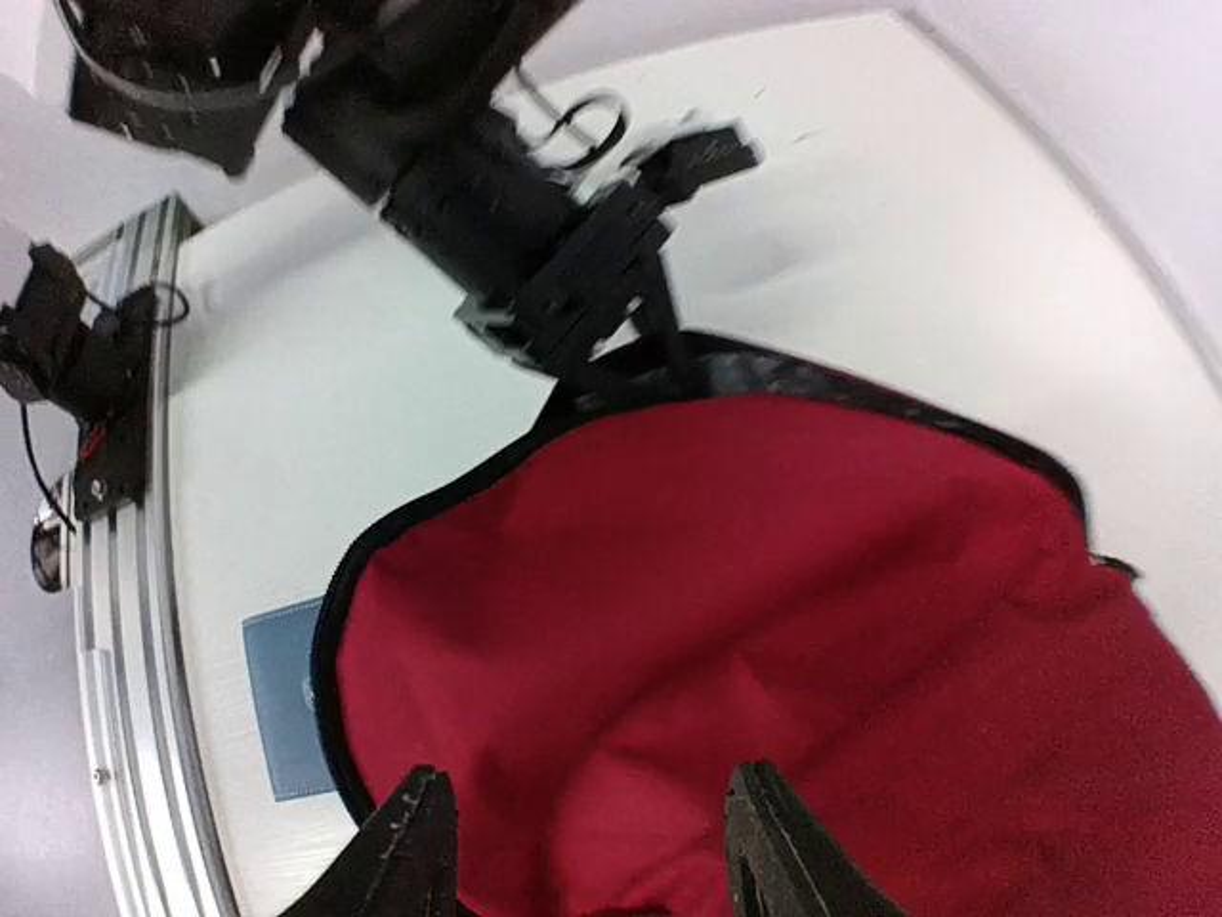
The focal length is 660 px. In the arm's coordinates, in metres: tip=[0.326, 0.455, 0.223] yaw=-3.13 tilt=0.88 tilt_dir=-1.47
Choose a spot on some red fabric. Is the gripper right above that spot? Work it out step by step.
Red fabric: pixel (764, 593)
Spot straight below the gripper: (648, 756)
Offset right in the picture ≈ 0.050 m
Offset up in the picture ≈ 0.063 m
Picture right, in the arm's axes = (cos(yaw), sin(yaw)) = (cos(-3.13), sin(-3.13)) = (-1.000, -0.012)
Picture up, in the arm's axes = (-sin(yaw), cos(yaw)) = (0.012, -1.000)
Move = offset right × picture right + offset up × picture up = 0.050 × (-1.000, -0.012) + 0.063 × (0.012, -1.000) = (-0.049, -0.064) m
New position = tip + move = (0.326, 0.455) + (-0.049, -0.064) = (0.277, 0.391) m
Length of the move = √((-0.049)² + (-0.064)²) = 0.081 m
Lined up (within 0.02 m)? 0.081 ≥ 0.02, so no
